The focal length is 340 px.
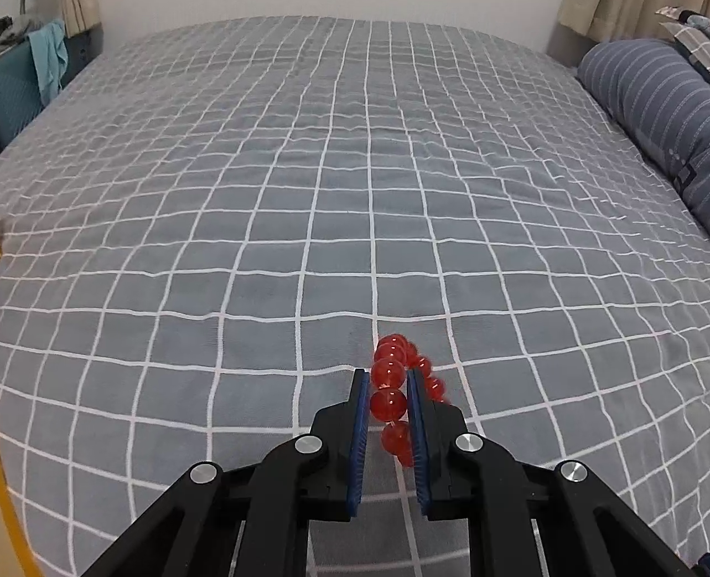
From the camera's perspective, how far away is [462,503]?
5.9 cm

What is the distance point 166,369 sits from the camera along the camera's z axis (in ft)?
0.579

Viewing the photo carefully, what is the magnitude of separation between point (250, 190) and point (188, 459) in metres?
0.229

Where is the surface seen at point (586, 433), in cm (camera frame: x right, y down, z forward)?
(14.1, 9.0, 16.0)

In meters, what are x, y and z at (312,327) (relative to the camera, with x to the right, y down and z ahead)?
(-0.026, 0.023, 0.205)

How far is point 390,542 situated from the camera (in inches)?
5.00

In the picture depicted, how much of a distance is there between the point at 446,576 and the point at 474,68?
32.74 inches

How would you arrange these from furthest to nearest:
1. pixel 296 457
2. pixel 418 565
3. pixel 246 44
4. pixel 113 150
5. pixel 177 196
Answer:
1. pixel 246 44
2. pixel 113 150
3. pixel 177 196
4. pixel 418 565
5. pixel 296 457

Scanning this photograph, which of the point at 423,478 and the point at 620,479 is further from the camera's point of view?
the point at 620,479

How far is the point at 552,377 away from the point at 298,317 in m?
0.167

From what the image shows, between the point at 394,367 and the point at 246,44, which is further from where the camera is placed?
the point at 246,44

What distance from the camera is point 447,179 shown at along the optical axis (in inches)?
13.06

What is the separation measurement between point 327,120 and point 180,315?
31.8 centimetres

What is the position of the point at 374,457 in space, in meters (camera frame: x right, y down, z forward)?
(0.009, 0.083, 0.153)

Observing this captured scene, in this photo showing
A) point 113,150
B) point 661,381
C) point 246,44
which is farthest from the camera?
point 246,44

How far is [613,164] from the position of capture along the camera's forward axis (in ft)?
1.474

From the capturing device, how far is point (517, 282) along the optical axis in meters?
0.241

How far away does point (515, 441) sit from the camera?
0.160m

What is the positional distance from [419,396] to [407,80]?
0.607 m

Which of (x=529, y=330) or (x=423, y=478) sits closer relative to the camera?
(x=423, y=478)

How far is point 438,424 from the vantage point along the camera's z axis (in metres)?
0.081

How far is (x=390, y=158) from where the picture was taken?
34.9 cm

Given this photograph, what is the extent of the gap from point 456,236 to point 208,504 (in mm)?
261
